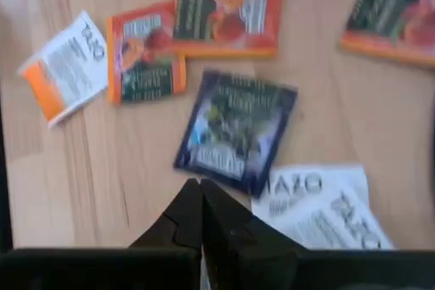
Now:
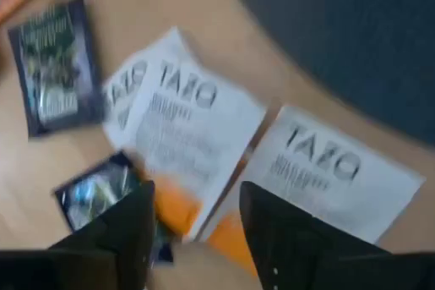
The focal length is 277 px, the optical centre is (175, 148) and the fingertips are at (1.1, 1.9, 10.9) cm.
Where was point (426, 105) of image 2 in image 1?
out of view
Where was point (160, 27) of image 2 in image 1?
[348, 158]
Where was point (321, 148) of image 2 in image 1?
out of view
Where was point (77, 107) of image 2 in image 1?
[241, 176]
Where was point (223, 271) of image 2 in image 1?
out of view
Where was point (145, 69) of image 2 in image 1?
[321, 186]
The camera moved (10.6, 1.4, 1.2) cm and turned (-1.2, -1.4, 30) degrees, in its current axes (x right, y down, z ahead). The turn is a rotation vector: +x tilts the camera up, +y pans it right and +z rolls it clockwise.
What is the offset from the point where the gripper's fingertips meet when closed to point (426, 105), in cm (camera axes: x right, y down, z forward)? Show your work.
Match in image 1: out of view, so can't triangulate
Depth by eye ≈ 10.9 cm
Right of the camera = (x − centre x) × depth ÷ focal length = (426 − 175) × 10.9 ÷ 277 = 9.9 cm
Down from the camera = (y − centre y) × depth ÷ focal length = (105 − 148) × 10.9 ÷ 277 = -1.7 cm
From the fingertips = (right, down, depth) − fingertips = (9.9, -1.7, 10.9) − (1.1, 1.9, 10.9) = (8.8, -3.6, 0.0) cm
Would closing now pinch that exact spot? no
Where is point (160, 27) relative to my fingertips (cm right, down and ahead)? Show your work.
Match in image 1: (348, 158)
Lens distortion: small
With the camera's turn undone = (348, 158) rotated by (1.2, 1.4, -30) degrees = (338, 61)
Disparity in x = 338 − 160 = 178 px
Pixels from centre = 338 − 175 = 163 px
Depth = (focal length × move right − pixels from centre × move ahead) ÷ disparity = (277 × 10.6 − 163 × 1.2) ÷ 178 = (2936.2 − 195.6) ÷ 178 = 2740.6 ÷ 178 = 15.4 cm
Right of the camera = (x − centre x) × depth ÷ focal length = (160 − 175) × 15.4 ÷ 277 = -0.8 cm
Down from the camera = (y − centre y) × depth ÷ focal length = (27 − 148) × 15.4 ÷ 277 = -6.7 cm
From the fingertips = (right, down, depth) − fingertips = (-0.8, -6.7, 15.4) − (1.1, 1.9, 10.9) = (-1.9, -8.6, 4.5) cm
Would closing now pinch that exact spot? no
